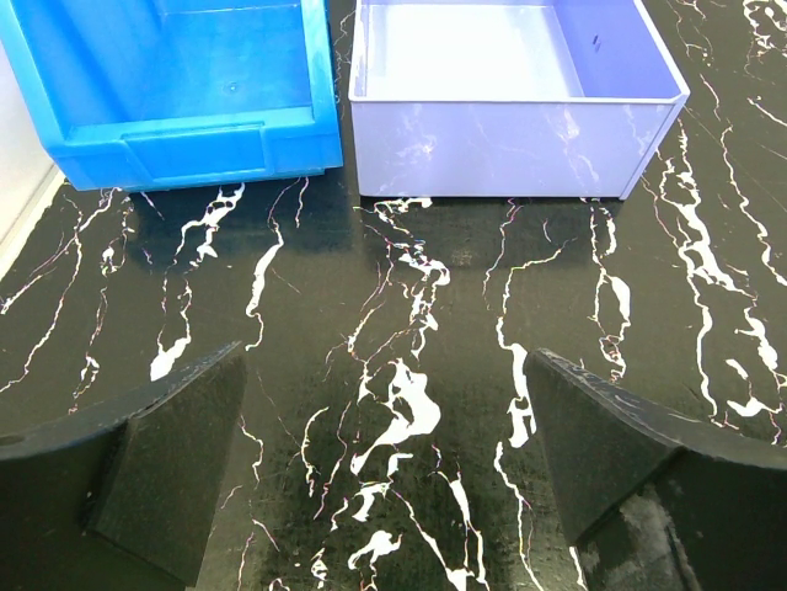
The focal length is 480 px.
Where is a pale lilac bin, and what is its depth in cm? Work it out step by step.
Pixel: (518, 117)
Edges: (349, 99), (686, 99)
Span in the image = 686 - 349 = 337 px
Real span ≈ 16.5 cm
Distance from the camera = focal length × real span / span in the image = 480 × 16.5 / 337 = 23.5 cm
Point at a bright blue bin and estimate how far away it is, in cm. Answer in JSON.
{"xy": [149, 92], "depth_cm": 34.1}
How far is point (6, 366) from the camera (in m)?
0.24
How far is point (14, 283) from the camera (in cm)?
26.6
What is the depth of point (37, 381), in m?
0.23
